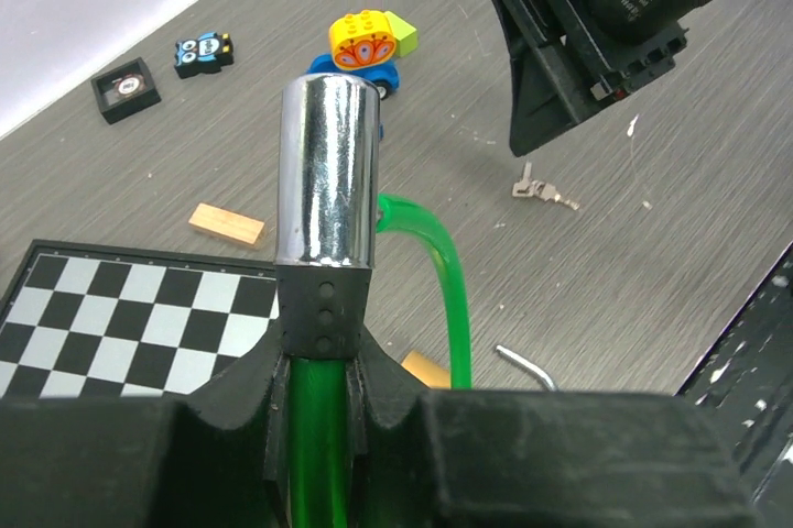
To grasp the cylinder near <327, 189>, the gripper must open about 2 cm.
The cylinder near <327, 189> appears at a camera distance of 9 cm.
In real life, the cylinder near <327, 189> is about 4 cm long.
